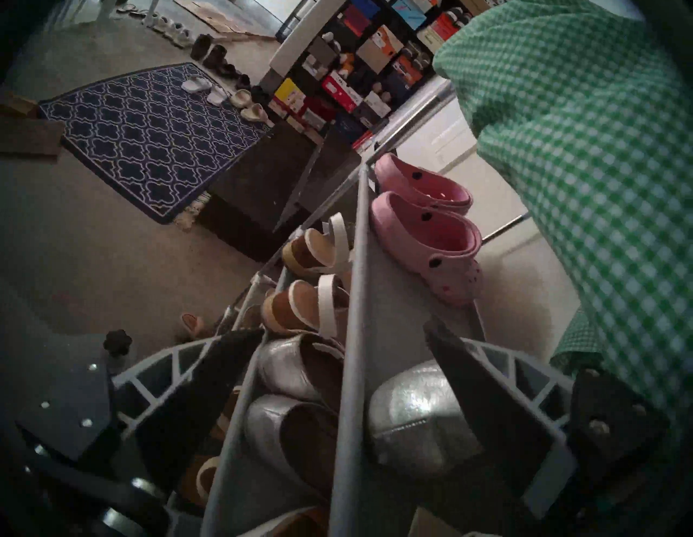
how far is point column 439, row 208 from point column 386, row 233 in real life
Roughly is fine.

A straight line from point column 386, row 233 to point column 439, row 208 would be 12 cm long.

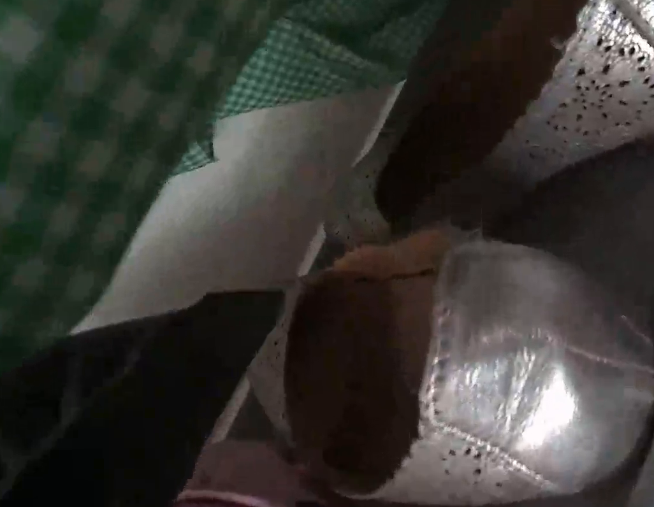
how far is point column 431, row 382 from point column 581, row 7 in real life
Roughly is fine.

A straight line from point column 581, row 7 to point column 431, row 382 would be 10 cm long.

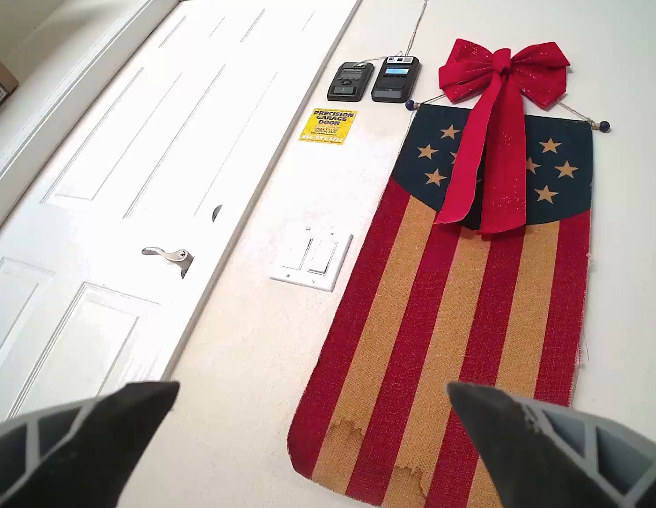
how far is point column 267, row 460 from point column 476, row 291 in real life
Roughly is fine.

A straight line from point column 476, row 291 to point column 267, row 460 would be 39 cm long.

